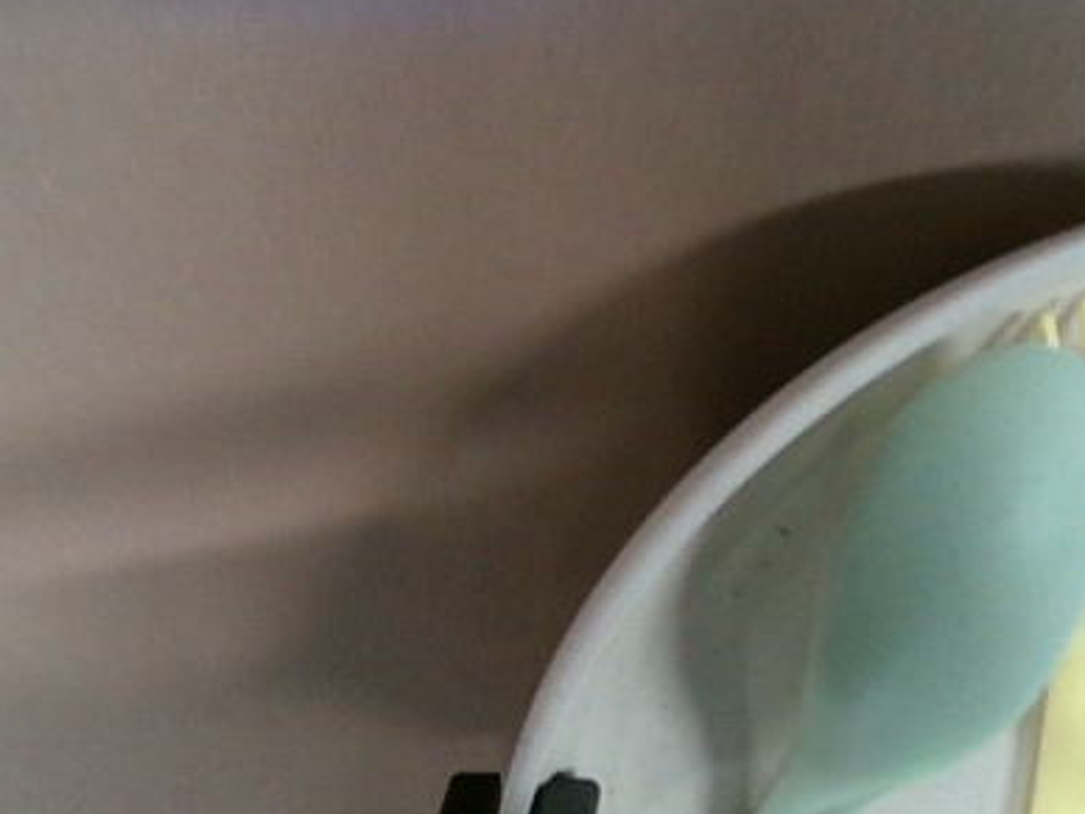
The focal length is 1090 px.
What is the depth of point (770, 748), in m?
0.174
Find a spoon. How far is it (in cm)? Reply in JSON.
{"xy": [980, 527], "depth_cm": 14.2}
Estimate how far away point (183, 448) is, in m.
0.137
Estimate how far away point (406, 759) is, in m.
0.175
